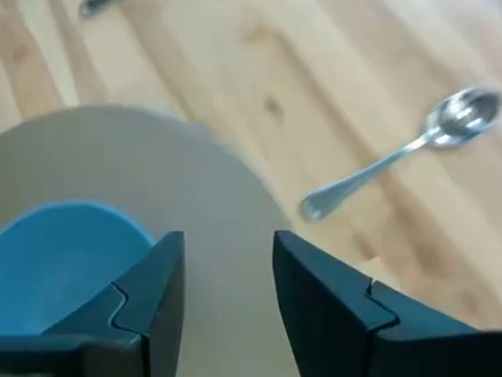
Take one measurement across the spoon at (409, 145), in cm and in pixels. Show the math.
Physical span ~ 18.2 cm
Endpoints: (301, 206), (501, 95)
Apparent span = sqrt((501 - 301)**2 + (206 - 95)**2) = 229 px
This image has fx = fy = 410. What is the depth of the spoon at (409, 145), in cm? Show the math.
Depth = focal length * physical span / apparent span = 410 * 18.2 / 229 = 32.6 cm
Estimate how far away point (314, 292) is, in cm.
7.9
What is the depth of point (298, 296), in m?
0.09
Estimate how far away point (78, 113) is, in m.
0.39
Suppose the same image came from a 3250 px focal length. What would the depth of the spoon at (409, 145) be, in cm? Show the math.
Depth = focal length * physical span / apparent span = 3250 * 18.2 / 229 = 258.3 cm
